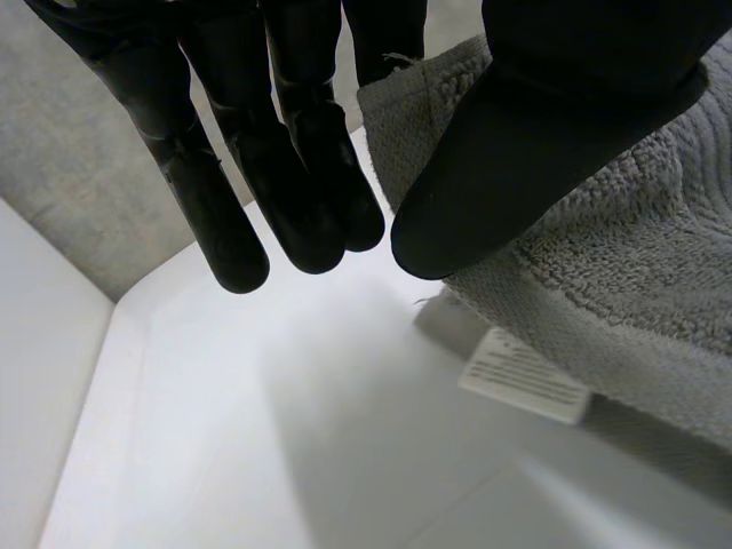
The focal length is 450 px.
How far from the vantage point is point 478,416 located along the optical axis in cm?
19.6

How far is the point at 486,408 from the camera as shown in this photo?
7.76 inches

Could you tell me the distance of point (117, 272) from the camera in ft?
1.984

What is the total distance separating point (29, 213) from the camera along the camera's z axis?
54.5 centimetres

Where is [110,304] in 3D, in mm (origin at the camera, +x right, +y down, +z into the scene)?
(-336, 35, 583)

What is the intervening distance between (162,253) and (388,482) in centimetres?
52.9

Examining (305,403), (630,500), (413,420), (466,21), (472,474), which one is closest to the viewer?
(630,500)

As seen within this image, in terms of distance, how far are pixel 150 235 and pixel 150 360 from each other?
25.7 centimetres

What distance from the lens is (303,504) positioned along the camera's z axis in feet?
0.666

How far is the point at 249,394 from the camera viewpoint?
29.3 cm

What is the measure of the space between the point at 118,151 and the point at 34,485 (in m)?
0.401

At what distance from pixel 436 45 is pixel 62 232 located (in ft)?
1.863

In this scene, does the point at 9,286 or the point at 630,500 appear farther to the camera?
the point at 9,286

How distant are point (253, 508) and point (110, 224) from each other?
49.5cm

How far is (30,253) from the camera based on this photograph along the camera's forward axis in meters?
0.493

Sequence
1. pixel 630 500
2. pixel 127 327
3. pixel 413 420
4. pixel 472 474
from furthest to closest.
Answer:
pixel 127 327 → pixel 413 420 → pixel 472 474 → pixel 630 500

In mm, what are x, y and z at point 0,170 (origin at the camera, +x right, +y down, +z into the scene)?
(-429, -126, 520)

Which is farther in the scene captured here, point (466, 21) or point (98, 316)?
point (466, 21)

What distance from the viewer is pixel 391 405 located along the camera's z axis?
227mm

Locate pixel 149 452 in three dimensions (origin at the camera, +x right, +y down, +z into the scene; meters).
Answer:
(-0.145, 0.116, 0.297)

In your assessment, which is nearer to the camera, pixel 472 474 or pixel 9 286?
pixel 472 474

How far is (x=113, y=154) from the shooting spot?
0.554 m

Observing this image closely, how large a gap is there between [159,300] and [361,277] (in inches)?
11.69
